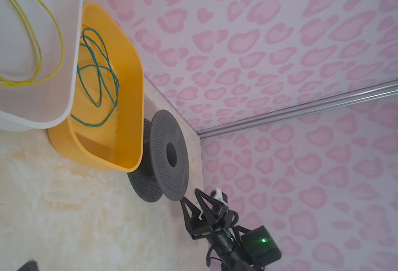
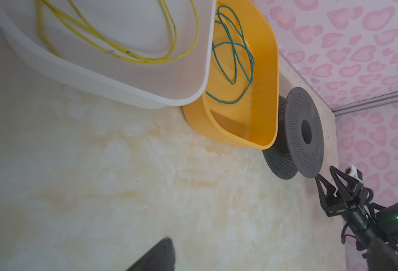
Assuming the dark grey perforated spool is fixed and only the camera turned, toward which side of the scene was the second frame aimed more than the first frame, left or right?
left
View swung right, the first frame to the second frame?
no
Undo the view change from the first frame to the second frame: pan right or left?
right
